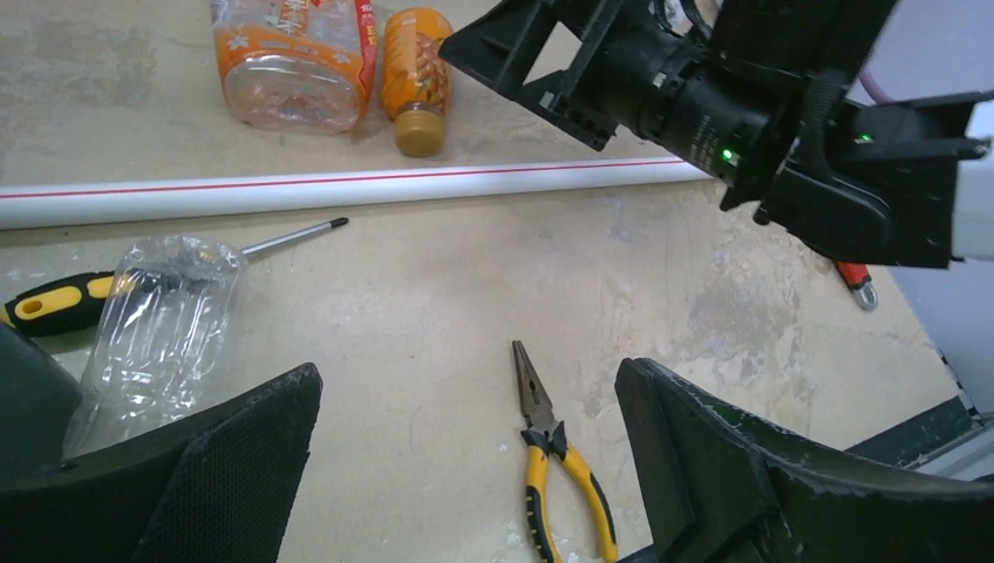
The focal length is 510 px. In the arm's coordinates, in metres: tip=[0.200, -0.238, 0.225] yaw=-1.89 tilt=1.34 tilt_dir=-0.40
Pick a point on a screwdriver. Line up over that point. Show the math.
Screwdriver: pixel (56, 310)
Where the gripper would land: (384, 468)
Error right in the image: about -0.191 m
Error up in the image: about 0.068 m
Image right, in the arm's axes = (cos(yaw), sin(yaw)) = (cos(-1.89), sin(-1.89)) = (-0.314, -0.949)
Image up, in the arm's axes = (-sin(yaw), cos(yaw)) = (0.949, -0.314)
Move = error right * image right + error up * image up = -0.191 * (-0.314, -0.949) + 0.068 * (0.949, -0.314) = (0.125, 0.160) m
Target = tip + move = (0.200, -0.238) + (0.125, 0.160) = (0.325, -0.078) m
Distance to move = sqrt(0.125^2 + 0.160^2) = 0.203 m
Lined up before the move (within 0.02 m)? 0.203 >= 0.02, so no
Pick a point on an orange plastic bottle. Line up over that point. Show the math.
Orange plastic bottle: pixel (415, 90)
Where the gripper would land: (384, 468)
Error right in the image: about -0.015 m (measured in the arm's xy plane; from this camera angle, the point appears right of the landing spot)
Error up in the image: about 0.274 m
Image right, in the arm's axes = (cos(yaw), sin(yaw)) = (cos(-1.89), sin(-1.89)) = (-0.314, -0.949)
Image up, in the arm's axes = (-sin(yaw), cos(yaw)) = (0.949, -0.314)
Move = error right * image right + error up * image up = -0.015 * (-0.314, -0.949) + 0.274 * (0.949, -0.314) = (0.265, -0.072) m
Target = tip + move = (0.200, -0.238) + (0.265, -0.072) = (0.465, -0.310) m
Distance to move = sqrt(0.265^2 + (-0.072)^2) = 0.275 m
Lined up before the move (within 0.02 m)? 0.275 >= 0.02, so no
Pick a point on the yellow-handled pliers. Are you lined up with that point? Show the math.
Yellow-handled pliers: pixel (543, 436)
Where the gripper would land: (384, 468)
Error right in the image: about 0.106 m
Error up in the image: about 0.026 m
Image right, in the arm's axes = (cos(yaw), sin(yaw)) = (cos(-1.89), sin(-1.89)) = (-0.314, -0.949)
Image up, in the arm's axes = (-sin(yaw), cos(yaw)) = (0.949, -0.314)
Move = error right * image right + error up * image up = 0.106 * (-0.314, -0.949) + 0.026 * (0.949, -0.314) = (-0.009, -0.109) m
Target = tip + move = (0.200, -0.238) + (-0.009, -0.109) = (0.191, -0.347) m
Distance to move = sqrt((-0.009)^2 + (-0.109)^2) = 0.109 m
Lined up (within 0.02 m)? 0.109 >= 0.02, so no
